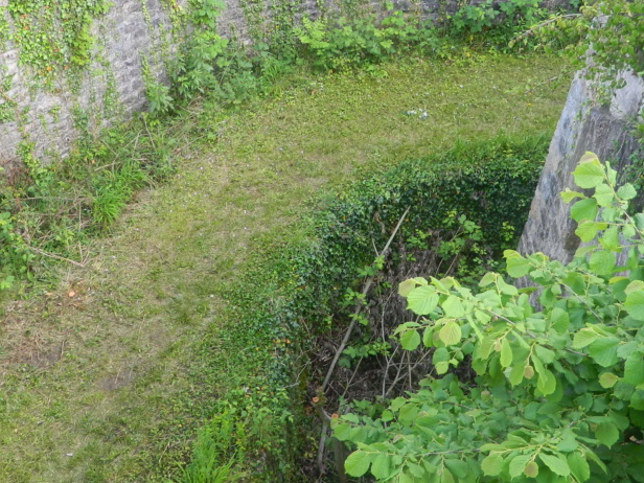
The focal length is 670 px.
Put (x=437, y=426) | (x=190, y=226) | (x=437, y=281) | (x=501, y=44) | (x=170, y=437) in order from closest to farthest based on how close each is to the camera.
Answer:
(x=437, y=281) → (x=437, y=426) → (x=170, y=437) → (x=190, y=226) → (x=501, y=44)

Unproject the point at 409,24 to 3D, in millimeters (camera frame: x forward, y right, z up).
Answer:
(8891, 1159, 2893)

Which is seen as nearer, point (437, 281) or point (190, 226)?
point (437, 281)

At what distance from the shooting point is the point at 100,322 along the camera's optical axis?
212 inches

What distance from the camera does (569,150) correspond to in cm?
539

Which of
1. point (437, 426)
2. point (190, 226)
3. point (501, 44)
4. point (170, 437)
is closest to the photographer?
point (437, 426)

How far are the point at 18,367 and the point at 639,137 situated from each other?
15.1 feet

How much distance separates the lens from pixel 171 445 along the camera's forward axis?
4525mm

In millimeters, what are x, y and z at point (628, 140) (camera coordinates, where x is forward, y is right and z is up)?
(4468, 2012, 667)

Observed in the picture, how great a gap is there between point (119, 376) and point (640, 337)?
392 centimetres

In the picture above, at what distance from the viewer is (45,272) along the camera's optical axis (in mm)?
5664

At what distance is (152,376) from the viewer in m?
5.00

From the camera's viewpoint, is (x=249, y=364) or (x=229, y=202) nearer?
(x=249, y=364)

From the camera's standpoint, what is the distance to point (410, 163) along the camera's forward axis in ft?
22.5

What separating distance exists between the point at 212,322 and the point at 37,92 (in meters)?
2.89

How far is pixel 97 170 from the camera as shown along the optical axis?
6.65m

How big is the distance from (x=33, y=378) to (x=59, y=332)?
438mm

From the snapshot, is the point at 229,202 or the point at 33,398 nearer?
the point at 33,398

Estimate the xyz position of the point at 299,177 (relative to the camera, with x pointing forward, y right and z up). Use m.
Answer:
(6.83, -0.23, 0.66)

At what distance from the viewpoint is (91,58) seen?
6.74m

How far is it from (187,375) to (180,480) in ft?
2.89

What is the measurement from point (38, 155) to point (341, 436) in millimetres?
4943

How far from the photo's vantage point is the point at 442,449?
8.02 feet
